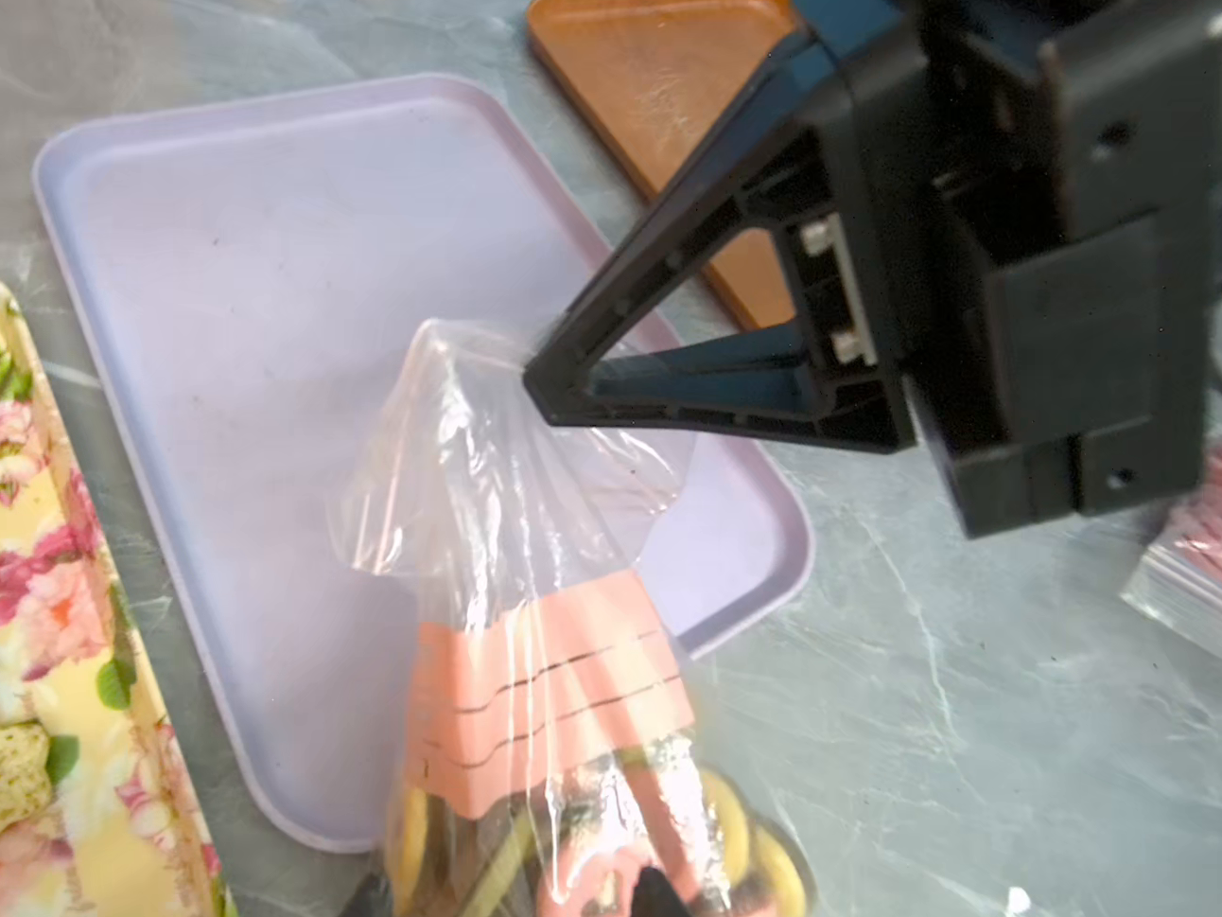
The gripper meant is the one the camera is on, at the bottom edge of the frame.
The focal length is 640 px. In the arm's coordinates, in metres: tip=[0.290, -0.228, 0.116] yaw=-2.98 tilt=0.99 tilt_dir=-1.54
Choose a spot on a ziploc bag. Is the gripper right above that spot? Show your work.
Ziploc bag: pixel (558, 787)
Where the gripper would land: (449, 911)
Offset right in the image ≈ 0.015 m
Offset up in the image ≈ 0.021 m
Image right, in the arm's axes = (cos(yaw), sin(yaw)) = (cos(-2.98), sin(-2.98)) = (-0.987, -0.161)
Image up, in the arm's axes = (-sin(yaw), cos(yaw)) = (0.161, -0.987)
Move = offset right × image right + offset up × image up = 0.015 × (-0.987, -0.161) + 0.021 × (0.161, -0.987) = (-0.011, -0.023) m
Goal = tip + move = (0.290, -0.228) + (-0.011, -0.023) = (0.279, -0.251) m
Distance to move = √((-0.011)² + (-0.023)²) = 0.025 m
Lined up (within 0.02 m)? 0.025 ≥ 0.02, so no
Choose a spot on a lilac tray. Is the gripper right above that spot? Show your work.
Lilac tray: pixel (262, 232)
Where the gripper would land: (449, 911)
Offset right in the image ≈ -0.096 m
Offset up in the image ≈ 0.247 m
Image right, in the arm's axes = (cos(yaw), sin(yaw)) = (cos(-2.98), sin(-2.98)) = (-0.987, -0.161)
Image up, in the arm's axes = (-sin(yaw), cos(yaw)) = (0.161, -0.987)
Move = offset right × image right + offset up × image up = -0.096 × (-0.987, -0.161) + 0.247 × (0.161, -0.987) = (0.135, -0.228) m
Goal = tip + move = (0.290, -0.228) + (0.135, -0.228) = (0.425, -0.456) m
Distance to move = √(0.135² + (-0.228)²) = 0.265 m
Lined up (within 0.02 m)? 0.265 ≥ 0.02, so no
